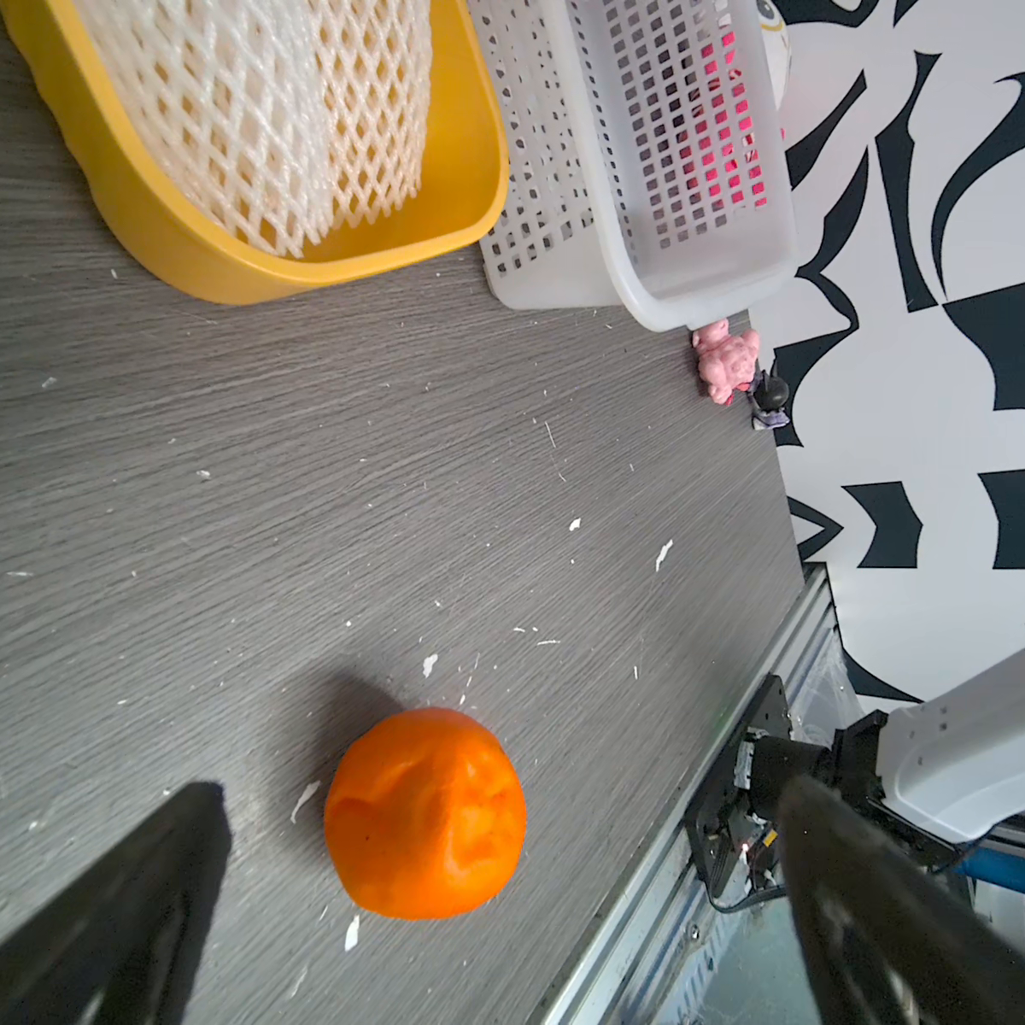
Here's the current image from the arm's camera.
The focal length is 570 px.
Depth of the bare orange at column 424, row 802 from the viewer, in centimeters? 20.3 cm
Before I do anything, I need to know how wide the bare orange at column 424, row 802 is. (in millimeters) 77 mm
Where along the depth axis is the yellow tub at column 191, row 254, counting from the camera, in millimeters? 170 mm
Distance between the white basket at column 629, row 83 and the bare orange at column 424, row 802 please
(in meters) 0.464 m
